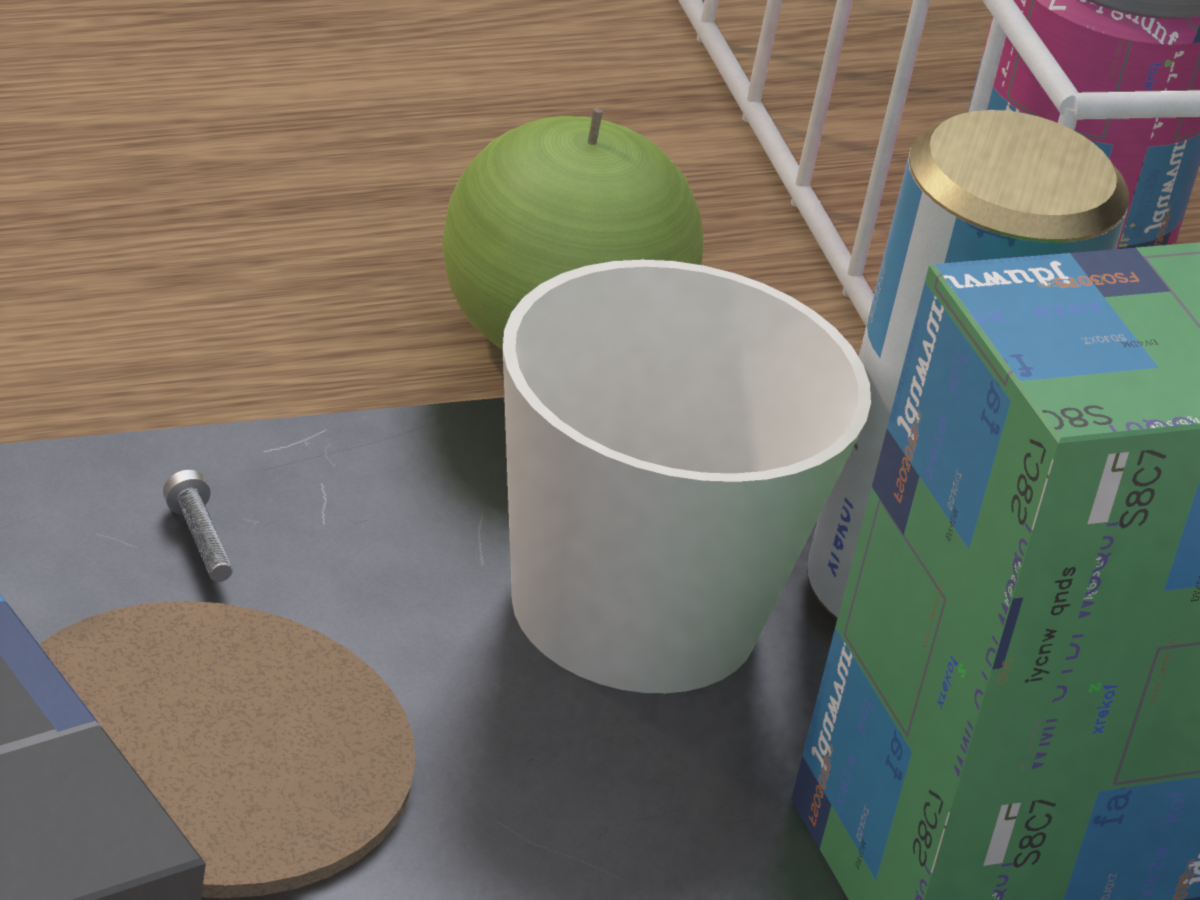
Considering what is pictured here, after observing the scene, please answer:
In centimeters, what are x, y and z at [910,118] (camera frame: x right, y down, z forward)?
(9.6, -10.3, 114.3)

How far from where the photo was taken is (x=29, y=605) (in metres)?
0.890

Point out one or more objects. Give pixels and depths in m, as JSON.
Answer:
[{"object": "bolt", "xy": [191, 504], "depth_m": 0.918}, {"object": "coaster", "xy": [246, 736], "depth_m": 0.859}]

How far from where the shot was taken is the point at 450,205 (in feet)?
3.243

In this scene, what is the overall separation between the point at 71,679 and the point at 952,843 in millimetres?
212

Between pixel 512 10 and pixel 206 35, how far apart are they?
0.101 meters

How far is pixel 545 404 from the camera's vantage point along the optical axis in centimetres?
91.2

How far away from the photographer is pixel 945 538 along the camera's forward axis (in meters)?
0.790

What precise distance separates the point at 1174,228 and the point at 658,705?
0.789ft

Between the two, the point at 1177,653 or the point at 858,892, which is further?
the point at 858,892

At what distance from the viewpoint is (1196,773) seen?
0.822m

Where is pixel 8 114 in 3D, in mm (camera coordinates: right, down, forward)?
(-171, -97, 1062)

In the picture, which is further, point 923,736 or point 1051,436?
point 923,736

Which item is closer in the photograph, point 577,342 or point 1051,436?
point 1051,436

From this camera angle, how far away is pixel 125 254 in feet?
3.332

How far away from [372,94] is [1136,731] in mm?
389

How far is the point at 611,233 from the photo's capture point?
37.89 inches

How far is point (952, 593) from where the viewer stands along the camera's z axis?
2.590 ft
